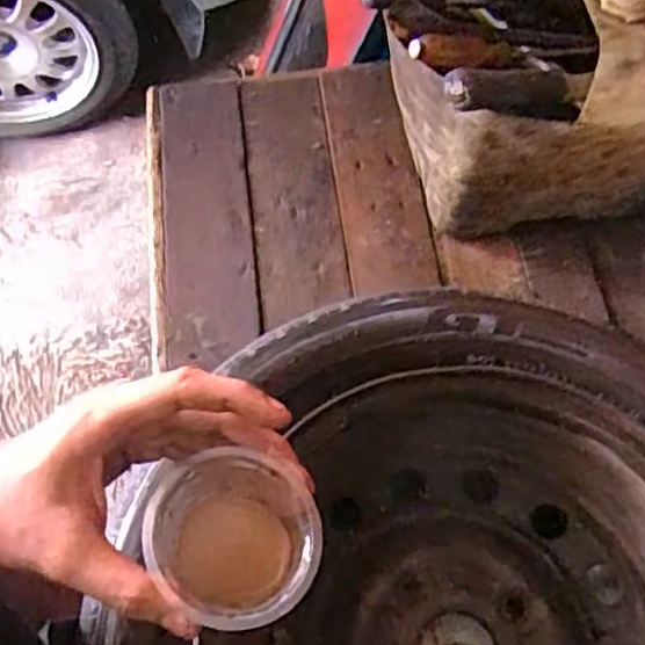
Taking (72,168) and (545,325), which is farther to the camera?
(72,168)

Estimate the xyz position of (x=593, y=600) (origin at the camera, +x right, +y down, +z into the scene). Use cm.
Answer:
(21.9, 22.5, 66.3)

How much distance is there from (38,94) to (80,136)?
0.427 ft

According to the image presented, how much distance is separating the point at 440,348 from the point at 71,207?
128.3cm

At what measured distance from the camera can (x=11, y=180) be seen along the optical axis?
5.572 ft

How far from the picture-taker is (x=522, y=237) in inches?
33.34

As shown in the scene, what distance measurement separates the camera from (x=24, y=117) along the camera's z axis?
169.5 cm

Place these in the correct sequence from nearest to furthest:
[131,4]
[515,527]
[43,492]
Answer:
1. [43,492]
2. [515,527]
3. [131,4]

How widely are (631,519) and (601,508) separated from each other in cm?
2.4

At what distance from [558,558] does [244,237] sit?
436 millimetres

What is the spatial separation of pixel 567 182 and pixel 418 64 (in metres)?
0.191

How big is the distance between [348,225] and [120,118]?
1.099 m

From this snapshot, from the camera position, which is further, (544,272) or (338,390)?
(544,272)

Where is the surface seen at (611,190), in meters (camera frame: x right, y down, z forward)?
(0.285, -0.133, 0.790)

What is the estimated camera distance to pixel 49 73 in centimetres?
161.5

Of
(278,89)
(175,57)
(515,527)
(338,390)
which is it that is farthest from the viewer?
(175,57)

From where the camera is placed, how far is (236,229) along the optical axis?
843 millimetres

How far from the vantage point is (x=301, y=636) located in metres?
0.626

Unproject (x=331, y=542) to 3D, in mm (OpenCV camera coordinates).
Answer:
(5, 186, 673)

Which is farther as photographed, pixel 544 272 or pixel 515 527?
pixel 544 272

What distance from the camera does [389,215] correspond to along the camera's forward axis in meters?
0.859

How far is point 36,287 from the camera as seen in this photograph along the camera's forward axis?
164.8 cm

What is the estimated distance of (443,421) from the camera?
61.5 cm
